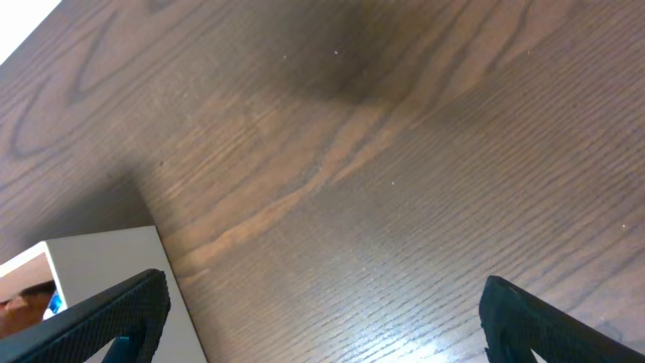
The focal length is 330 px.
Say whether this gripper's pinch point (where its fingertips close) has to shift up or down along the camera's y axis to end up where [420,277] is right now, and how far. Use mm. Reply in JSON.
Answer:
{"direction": "down", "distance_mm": 40}

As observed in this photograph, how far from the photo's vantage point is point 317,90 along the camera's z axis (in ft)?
0.907

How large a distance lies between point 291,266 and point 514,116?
208 millimetres

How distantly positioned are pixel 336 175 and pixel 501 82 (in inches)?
5.57

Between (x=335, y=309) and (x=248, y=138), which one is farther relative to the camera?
(x=248, y=138)

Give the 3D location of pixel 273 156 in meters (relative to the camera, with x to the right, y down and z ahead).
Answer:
(-0.040, -0.020, 0.285)

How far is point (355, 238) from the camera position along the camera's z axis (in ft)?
0.864

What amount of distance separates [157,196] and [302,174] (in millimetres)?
150

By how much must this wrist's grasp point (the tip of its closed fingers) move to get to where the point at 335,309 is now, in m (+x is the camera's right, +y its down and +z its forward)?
(0.013, 0.070, 0.171)

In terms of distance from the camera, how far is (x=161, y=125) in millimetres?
319

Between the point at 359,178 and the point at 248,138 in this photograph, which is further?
the point at 248,138

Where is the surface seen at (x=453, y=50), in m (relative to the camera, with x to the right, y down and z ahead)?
(0.102, -0.099, 0.248)

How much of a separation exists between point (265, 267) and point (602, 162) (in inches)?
10.32

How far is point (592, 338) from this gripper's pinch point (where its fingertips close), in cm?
6.2

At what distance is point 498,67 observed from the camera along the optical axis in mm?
239

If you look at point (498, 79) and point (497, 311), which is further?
point (498, 79)

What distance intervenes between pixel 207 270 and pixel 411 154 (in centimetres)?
20.8

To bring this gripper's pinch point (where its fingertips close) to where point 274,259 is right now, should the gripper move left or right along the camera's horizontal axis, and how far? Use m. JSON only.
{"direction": "left", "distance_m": 0.038}

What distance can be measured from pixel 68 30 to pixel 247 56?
227mm

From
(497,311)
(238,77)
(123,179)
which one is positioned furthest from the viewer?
(123,179)

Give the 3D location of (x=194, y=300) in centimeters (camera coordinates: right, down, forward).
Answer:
(-11.6, 11.2, 30.1)

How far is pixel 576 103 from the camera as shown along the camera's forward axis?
22.5 centimetres

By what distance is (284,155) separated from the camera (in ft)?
0.926

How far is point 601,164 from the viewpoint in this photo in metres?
0.220

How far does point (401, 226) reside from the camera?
0.833 feet

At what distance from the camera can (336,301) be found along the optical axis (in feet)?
0.871

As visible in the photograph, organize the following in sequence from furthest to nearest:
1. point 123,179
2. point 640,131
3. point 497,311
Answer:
point 123,179 > point 640,131 > point 497,311
